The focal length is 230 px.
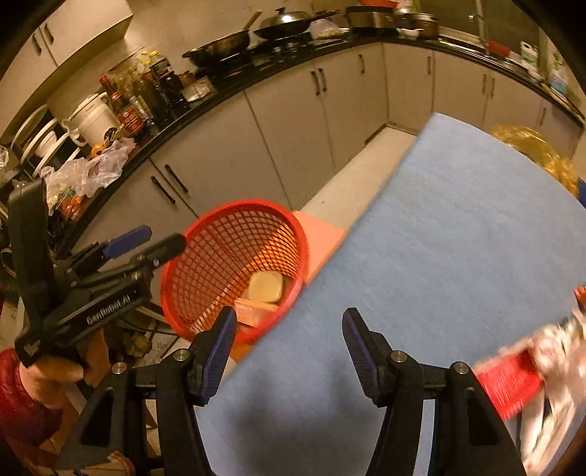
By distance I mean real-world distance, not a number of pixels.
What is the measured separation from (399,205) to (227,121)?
25.74 inches

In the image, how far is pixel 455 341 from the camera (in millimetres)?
155

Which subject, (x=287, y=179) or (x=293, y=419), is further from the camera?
(x=287, y=179)

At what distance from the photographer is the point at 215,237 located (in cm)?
33.8

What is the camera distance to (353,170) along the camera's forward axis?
50.29 inches

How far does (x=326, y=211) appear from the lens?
1180 mm

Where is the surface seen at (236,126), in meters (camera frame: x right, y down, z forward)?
(-0.179, -0.439, 0.682)

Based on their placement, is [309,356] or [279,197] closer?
[309,356]

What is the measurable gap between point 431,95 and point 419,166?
4.539 ft

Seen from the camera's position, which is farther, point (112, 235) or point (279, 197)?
point (279, 197)

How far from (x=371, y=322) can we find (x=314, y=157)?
103.8cm

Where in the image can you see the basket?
(183,256)

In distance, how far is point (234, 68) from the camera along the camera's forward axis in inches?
27.81

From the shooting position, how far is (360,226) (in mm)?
244

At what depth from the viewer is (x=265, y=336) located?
0.21 m

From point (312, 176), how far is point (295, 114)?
1.226ft

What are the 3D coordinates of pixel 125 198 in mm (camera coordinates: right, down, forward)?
(-480, -160, 526)

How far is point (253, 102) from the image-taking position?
26.38 inches

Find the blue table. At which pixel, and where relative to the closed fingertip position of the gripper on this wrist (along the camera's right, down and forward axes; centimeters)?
(458, 219), offset (20.3, -7.6, 8.2)
